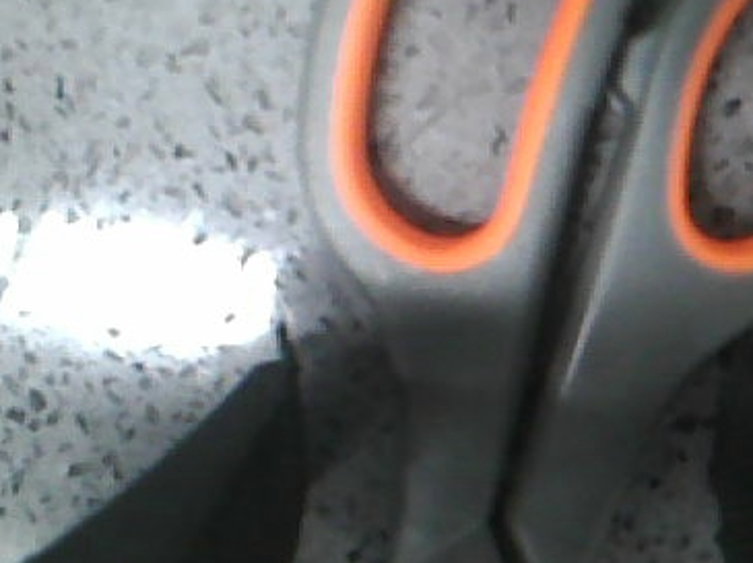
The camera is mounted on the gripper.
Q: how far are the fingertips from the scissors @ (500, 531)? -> about 0.6 inches
